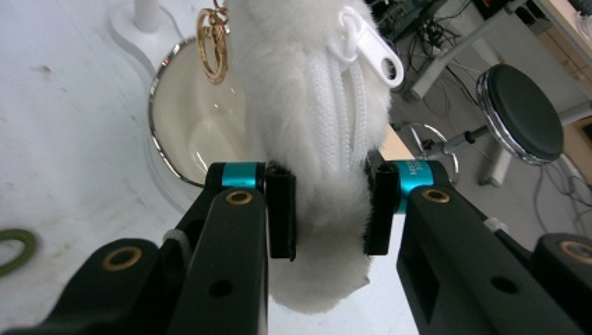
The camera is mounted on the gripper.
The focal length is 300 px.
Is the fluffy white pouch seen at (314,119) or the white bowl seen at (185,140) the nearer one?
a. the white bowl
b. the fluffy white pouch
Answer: b
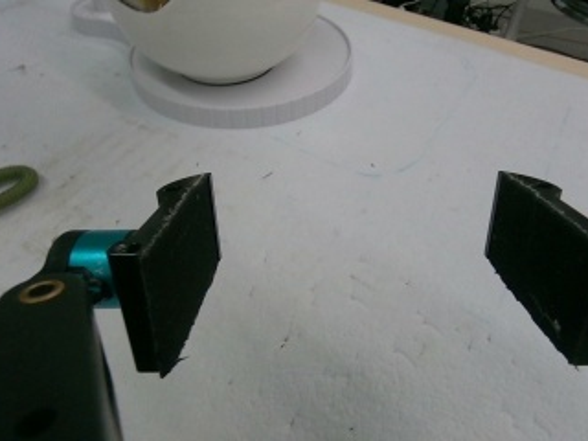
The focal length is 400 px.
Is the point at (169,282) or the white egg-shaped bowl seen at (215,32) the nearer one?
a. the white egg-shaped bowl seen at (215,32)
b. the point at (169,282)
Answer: b
